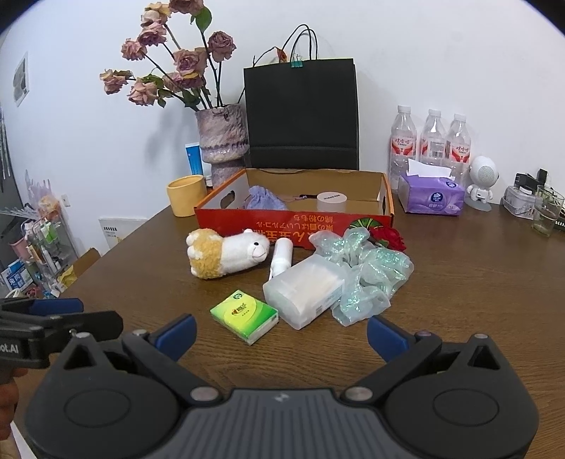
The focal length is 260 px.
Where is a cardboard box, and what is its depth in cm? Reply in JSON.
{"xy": [220, 211], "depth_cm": 42.1}
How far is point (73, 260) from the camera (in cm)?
146.3
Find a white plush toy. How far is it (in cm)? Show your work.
Location: (214, 255)
Edges: (187, 255), (269, 248)
Span in pixels = √((269 − 187)² + (255 − 248)²) = 82 px
Physical span ≈ 11.7 cm
Depth = focal length × physical span / span in pixels = 260 × 11.7 / 82 = 37.1 cm
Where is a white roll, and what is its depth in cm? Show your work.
Location: (330, 201)
Edges: (316, 201), (346, 202)
Span in pixels = √((346 − 316)² + (202 − 201)²) = 30 px
Physical span ≈ 5.2 cm
Depth = focal length × physical span / span in pixels = 260 × 5.2 / 30 = 45.1 cm
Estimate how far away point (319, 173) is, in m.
0.566
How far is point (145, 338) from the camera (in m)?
0.087
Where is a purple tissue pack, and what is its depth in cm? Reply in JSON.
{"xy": [420, 195], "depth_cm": 48.0}
